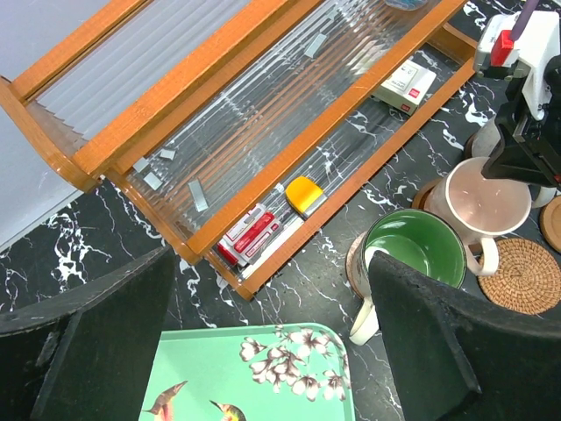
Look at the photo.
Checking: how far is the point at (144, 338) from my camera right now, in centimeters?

11.5 cm

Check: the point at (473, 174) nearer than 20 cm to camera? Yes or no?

no

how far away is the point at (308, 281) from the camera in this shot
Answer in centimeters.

46.5 cm

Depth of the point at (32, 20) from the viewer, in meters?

0.356 m

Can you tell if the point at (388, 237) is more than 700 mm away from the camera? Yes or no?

no

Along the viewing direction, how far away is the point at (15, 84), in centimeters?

23.6 cm

